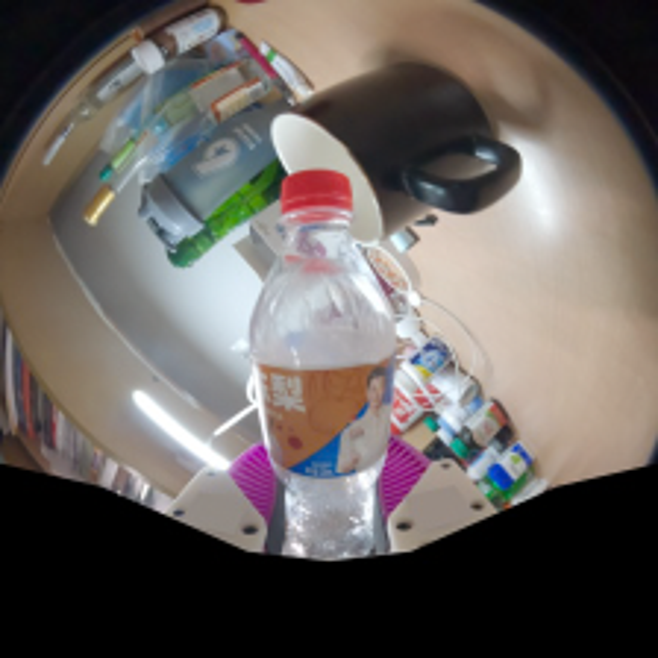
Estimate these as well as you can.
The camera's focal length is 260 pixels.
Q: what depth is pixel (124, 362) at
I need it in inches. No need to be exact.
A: 14
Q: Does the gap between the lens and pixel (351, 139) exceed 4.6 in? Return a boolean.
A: false
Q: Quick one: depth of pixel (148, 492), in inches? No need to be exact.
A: 11
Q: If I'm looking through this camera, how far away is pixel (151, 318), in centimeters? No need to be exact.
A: 49
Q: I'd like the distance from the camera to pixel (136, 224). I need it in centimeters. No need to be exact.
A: 41
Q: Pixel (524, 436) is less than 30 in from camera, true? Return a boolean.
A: true
